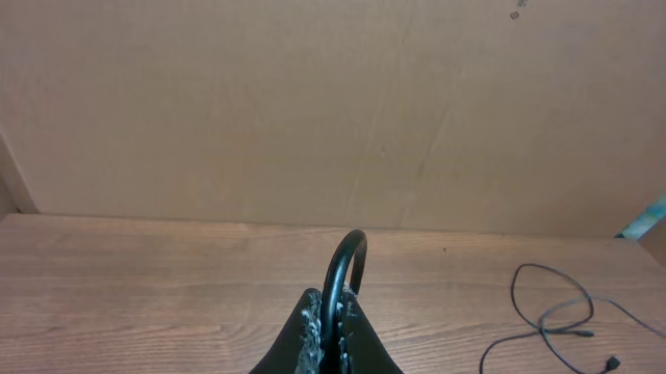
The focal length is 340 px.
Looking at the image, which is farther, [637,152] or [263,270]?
[637,152]

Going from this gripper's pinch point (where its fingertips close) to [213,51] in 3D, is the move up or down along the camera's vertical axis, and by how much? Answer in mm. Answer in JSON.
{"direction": "up", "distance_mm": 258}

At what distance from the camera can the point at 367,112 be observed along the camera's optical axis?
2.137ft

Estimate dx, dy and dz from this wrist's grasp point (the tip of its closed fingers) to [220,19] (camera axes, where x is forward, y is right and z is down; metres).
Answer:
(0.428, -0.177, -0.297)

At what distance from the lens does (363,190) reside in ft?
2.55

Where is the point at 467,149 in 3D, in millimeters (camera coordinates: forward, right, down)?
(731, 289, -84)

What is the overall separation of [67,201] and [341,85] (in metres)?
0.63

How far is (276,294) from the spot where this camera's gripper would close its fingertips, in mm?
612

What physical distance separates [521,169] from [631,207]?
40.6cm

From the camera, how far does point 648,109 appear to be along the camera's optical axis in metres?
0.71

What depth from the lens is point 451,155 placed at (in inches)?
29.03

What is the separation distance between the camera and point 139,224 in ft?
2.45

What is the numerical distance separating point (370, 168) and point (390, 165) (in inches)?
1.72

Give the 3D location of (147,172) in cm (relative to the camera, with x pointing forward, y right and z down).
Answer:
(68.8, -38.3, -3.1)

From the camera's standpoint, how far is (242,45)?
0.55m

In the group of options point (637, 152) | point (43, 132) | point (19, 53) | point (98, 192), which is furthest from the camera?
point (637, 152)

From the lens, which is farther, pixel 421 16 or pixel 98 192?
pixel 98 192

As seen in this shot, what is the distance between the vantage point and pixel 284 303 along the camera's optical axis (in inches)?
25.87

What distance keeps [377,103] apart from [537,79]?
12.27 inches

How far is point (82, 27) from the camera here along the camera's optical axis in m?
0.51

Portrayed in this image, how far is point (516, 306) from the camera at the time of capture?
2.435 feet

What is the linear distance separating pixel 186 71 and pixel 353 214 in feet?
1.54

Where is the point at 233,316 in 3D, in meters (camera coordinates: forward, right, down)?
(0.620, -0.185, 0.237)

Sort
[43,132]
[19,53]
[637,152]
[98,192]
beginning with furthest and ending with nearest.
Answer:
[637,152]
[98,192]
[43,132]
[19,53]

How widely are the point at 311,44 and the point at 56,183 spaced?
1.935 feet

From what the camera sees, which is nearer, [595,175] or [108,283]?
[108,283]

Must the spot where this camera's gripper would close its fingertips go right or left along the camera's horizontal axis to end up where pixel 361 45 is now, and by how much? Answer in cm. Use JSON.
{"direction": "right", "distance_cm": 4.7}
